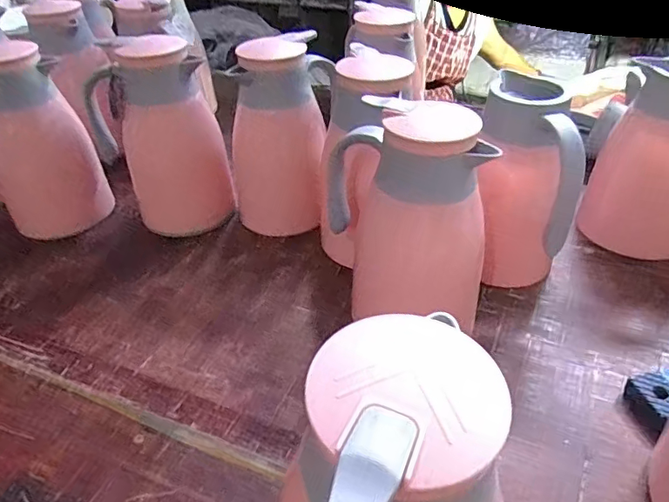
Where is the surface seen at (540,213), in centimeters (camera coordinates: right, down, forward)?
(23.7, -4.3, 59.2)

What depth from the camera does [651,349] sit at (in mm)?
549

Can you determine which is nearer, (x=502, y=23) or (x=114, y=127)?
(x=114, y=127)

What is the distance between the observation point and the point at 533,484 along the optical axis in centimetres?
44.0

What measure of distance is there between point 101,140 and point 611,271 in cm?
73.0

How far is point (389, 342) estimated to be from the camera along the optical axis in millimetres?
235

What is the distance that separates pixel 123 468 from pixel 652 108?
0.68 m

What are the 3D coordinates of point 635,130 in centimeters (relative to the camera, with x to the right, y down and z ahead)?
(36.4, -14.6, 62.1)

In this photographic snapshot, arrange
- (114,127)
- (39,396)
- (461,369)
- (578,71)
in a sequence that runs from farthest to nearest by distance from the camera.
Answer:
(578,71), (114,127), (39,396), (461,369)

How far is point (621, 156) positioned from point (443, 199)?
1.033 ft

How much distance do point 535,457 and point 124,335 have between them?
44.7cm

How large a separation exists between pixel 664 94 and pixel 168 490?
0.67 meters

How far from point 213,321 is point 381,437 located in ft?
1.41

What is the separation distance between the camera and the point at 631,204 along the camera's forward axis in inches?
25.82

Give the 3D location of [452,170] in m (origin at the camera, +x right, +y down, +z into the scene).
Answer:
(0.108, -0.073, 0.468)

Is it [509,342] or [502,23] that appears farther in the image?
[502,23]

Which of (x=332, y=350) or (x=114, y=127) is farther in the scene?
(x=114, y=127)

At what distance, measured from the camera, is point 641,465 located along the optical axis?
1.476 feet

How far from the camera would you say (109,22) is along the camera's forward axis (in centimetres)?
96.6

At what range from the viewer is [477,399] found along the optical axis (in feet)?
0.71

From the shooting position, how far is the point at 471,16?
1632 millimetres

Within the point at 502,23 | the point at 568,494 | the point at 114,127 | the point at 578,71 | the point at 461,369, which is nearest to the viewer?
the point at 461,369

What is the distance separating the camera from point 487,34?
1.77 m
